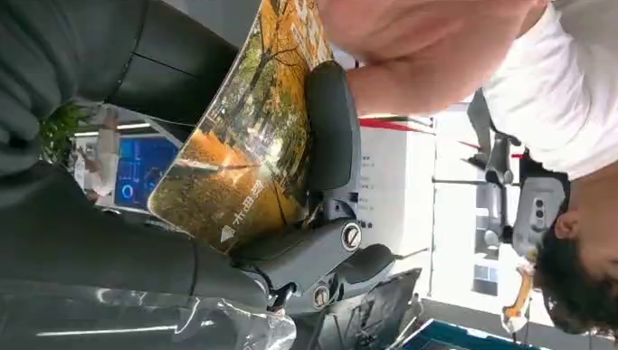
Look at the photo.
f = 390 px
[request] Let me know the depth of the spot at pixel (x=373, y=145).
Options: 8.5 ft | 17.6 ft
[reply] 17.6 ft
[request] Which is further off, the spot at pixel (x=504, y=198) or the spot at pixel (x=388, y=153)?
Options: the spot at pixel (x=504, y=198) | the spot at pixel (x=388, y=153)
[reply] the spot at pixel (x=388, y=153)
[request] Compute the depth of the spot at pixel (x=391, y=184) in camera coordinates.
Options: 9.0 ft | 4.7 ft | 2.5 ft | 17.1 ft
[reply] 17.1 ft
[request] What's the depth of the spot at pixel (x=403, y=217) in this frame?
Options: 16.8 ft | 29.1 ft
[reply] 16.8 ft
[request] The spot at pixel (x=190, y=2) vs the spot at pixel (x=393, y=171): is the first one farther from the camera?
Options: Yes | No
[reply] No
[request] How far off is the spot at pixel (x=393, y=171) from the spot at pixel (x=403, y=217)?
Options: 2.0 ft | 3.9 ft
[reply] 2.0 ft
